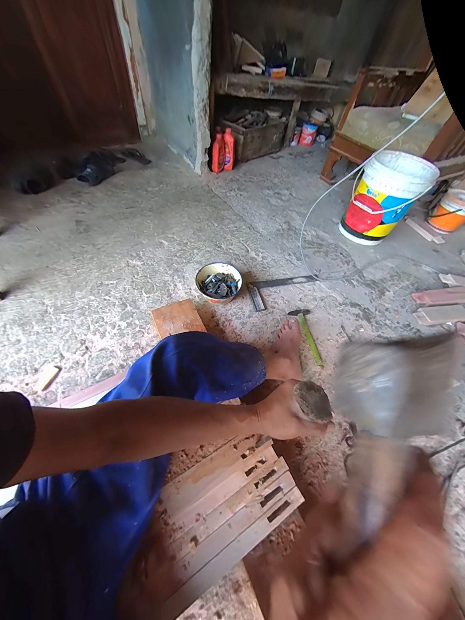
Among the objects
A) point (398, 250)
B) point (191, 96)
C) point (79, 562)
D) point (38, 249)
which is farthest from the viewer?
point (191, 96)

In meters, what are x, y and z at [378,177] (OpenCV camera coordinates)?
(0.686, -0.624, 1.006)

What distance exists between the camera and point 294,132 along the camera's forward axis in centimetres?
206.7

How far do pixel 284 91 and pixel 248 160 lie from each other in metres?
0.54

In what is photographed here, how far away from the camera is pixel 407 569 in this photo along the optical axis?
9.5cm

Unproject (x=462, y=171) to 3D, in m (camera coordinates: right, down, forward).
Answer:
(1.595, -0.963, 1.483)

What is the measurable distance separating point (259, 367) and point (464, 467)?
65.6 cm

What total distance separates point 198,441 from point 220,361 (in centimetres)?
19.5

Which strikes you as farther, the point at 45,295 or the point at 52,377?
the point at 45,295

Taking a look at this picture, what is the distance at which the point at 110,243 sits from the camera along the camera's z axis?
3.358ft

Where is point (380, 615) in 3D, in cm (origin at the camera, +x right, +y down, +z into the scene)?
(6.2, 12.9, 9.0)

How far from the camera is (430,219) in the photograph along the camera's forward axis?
4.538 ft

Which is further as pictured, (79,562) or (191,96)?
(191,96)

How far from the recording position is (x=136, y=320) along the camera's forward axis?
2.654 ft

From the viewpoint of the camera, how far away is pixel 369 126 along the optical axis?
4.296 ft

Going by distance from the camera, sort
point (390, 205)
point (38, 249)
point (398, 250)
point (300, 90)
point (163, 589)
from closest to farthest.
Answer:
point (163, 589), point (38, 249), point (390, 205), point (398, 250), point (300, 90)

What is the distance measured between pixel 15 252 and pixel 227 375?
3.571 feet

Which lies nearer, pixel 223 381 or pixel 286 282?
pixel 223 381

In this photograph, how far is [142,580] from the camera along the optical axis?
0.37 m

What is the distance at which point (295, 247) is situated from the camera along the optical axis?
3.820 feet

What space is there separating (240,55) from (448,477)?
2.48m

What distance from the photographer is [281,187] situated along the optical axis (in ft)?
5.22

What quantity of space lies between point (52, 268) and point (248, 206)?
43.07 inches
